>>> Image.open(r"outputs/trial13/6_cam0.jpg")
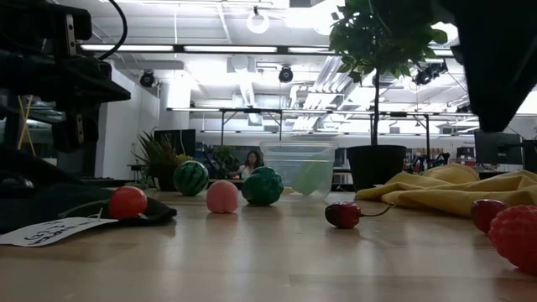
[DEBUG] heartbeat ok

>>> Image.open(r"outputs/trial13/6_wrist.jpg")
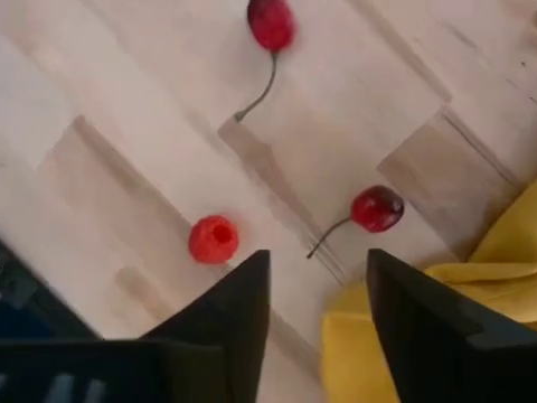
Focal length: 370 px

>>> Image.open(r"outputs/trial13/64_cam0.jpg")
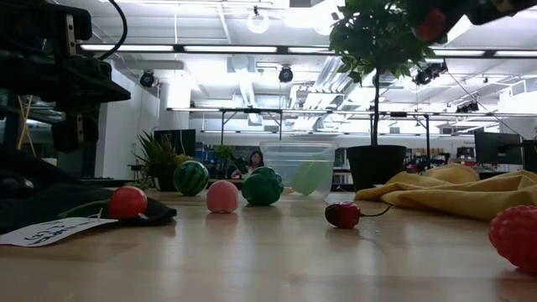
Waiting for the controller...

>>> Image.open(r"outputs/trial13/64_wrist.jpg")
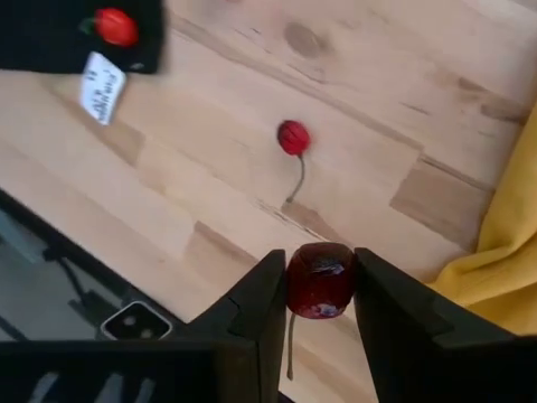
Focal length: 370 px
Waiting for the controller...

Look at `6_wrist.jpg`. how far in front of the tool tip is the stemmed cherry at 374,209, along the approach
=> Estimated 4.6 centimeters.
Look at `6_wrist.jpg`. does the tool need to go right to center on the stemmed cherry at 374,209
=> Yep
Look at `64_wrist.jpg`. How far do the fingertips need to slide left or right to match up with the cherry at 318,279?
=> Maybe 0.2 centimeters left.
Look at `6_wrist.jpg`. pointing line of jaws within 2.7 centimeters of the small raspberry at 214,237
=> Nope
